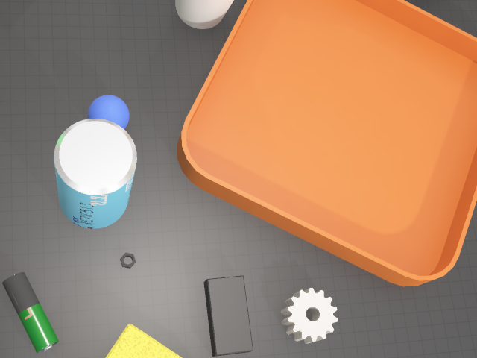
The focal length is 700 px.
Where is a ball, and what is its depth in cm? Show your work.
Pixel: (109, 110)
Endpoints: (92, 104), (128, 115)
Apparent size = sqrt((128 - 92)^2 + (115 - 104)^2) = 38 px
Actual size: about 3.6 cm
Distance from the camera = focal length * actual size / apparent size = 700 * 3.6 / 38 = 66.3 cm
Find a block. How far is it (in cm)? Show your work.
Pixel: (228, 315)
Endpoints: (208, 318), (247, 313)
Apparent size = sqrt((247 - 208)^2 + (318 - 313)^2) = 39 px
Actual size: about 3.7 cm
Distance from the camera = focal length * actual size / apparent size = 700 * 3.7 / 39 = 66.4 cm
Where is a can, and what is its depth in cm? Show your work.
Pixel: (95, 172)
Endpoints: (56, 173), (133, 173)
Apparent size = 133 - 56 = 77 px
Actual size: about 6.1 cm
Distance from the camera = focal length * actual size / apparent size = 700 * 6.1 / 77 = 55.5 cm
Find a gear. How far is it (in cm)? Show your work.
Pixel: (317, 311)
Endpoints: (297, 292), (321, 339)
Apparent size = sqrt((321 - 297)^2 + (339 - 292)^2) = 53 px
Actual size: about 4.9 cm
Distance from the camera = focal length * actual size / apparent size = 700 * 4.9 / 53 = 64.7 cm
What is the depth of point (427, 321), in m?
0.71
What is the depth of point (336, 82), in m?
0.77
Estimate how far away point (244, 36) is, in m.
0.76
